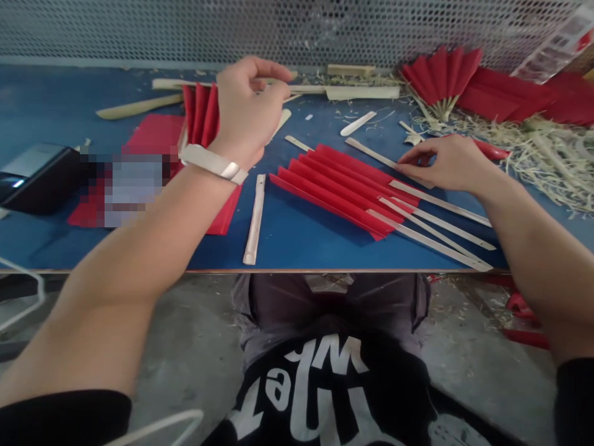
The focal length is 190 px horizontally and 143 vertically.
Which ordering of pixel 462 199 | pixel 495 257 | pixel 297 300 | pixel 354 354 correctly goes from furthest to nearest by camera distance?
pixel 297 300 > pixel 354 354 > pixel 462 199 > pixel 495 257

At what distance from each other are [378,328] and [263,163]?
522 mm

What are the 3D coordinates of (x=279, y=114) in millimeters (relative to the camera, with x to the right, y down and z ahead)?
(-18, -156, 214)

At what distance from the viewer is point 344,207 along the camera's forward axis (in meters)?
0.27

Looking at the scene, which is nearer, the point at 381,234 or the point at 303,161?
the point at 381,234

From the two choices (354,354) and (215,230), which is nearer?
(215,230)

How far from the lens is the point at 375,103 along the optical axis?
401 millimetres

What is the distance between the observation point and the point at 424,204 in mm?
287

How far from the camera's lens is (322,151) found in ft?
1.07

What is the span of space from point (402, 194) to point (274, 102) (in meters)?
0.23

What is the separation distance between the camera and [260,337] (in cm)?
43.8

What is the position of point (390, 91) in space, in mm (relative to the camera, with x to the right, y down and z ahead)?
(206, -383, 412)

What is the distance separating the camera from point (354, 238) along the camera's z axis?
262 mm

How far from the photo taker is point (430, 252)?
24.6 cm

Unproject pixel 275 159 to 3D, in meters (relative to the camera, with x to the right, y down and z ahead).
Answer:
(-0.035, -0.146, 0.342)

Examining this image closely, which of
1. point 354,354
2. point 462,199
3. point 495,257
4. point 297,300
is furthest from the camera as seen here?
point 297,300

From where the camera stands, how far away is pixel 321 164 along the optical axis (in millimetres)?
302

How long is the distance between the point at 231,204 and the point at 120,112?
0.35m

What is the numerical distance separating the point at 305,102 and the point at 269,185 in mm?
282

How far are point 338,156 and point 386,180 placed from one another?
96 millimetres

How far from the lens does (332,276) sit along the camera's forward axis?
103.3 centimetres

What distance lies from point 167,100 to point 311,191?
1.303 ft
